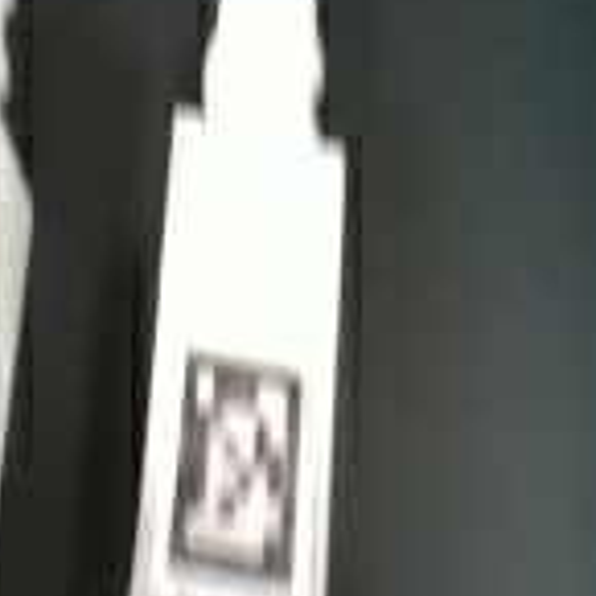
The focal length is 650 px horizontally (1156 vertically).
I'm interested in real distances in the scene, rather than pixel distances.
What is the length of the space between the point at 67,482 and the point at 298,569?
0.054 meters

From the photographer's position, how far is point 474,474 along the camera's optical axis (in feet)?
0.449

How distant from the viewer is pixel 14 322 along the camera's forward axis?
129 mm

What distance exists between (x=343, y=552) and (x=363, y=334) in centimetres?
2.7

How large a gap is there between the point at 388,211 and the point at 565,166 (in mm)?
42

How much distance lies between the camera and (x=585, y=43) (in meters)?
0.159

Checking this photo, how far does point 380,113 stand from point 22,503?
90 mm

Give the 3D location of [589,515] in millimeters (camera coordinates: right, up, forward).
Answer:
(61, -26, 138)

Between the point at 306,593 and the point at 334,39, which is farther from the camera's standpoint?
the point at 334,39

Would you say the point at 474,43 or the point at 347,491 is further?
the point at 474,43

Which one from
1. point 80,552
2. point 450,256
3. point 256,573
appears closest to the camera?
point 256,573

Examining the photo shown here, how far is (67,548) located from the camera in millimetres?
125

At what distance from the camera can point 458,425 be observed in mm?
139

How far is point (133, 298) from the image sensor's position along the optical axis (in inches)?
5.34

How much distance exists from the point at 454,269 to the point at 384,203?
1.7cm

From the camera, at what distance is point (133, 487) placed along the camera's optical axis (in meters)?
0.128

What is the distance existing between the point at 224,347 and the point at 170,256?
0.041 feet

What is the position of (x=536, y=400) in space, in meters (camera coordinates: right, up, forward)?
(0.051, -0.012, 0.142)

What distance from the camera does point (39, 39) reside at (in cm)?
14.4

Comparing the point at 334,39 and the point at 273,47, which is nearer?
the point at 273,47

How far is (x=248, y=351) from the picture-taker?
10.4cm

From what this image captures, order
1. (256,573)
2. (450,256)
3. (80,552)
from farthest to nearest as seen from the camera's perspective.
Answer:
(450,256) → (80,552) → (256,573)

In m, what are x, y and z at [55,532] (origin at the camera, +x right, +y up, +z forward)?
(-0.048, -0.026, 0.125)
